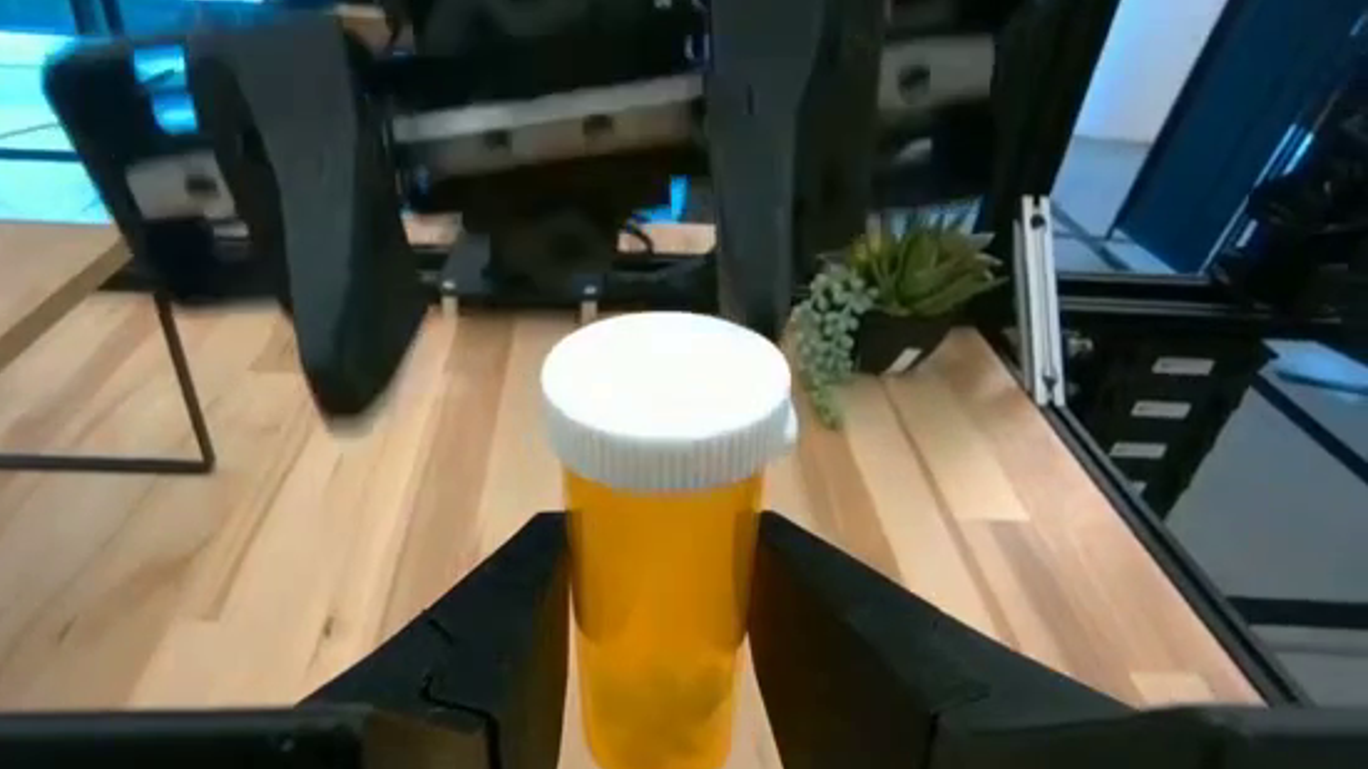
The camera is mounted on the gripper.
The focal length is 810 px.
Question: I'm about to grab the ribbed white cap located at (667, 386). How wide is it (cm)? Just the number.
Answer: 2.5

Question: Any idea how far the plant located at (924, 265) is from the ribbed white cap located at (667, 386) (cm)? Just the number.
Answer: 49.1

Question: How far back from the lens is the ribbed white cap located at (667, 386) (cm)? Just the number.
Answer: 8.4

